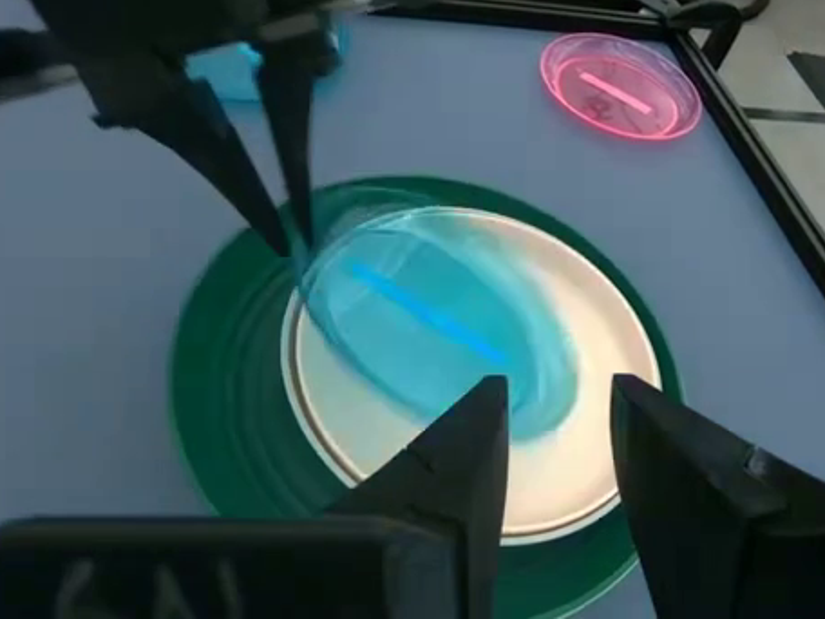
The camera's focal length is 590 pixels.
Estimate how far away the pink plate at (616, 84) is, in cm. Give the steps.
Real size ≈ 16.0 cm
Opposite edges: (544, 49), (695, 124)
Apparent size = sqrt((695 - 544)^2 + (124 - 49)^2) = 169 px
Depth = focal length * real size / apparent size = 590 * 16.0 / 169 = 55.9 cm
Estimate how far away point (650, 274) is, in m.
0.420
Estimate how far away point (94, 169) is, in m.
0.368
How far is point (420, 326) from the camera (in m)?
0.300
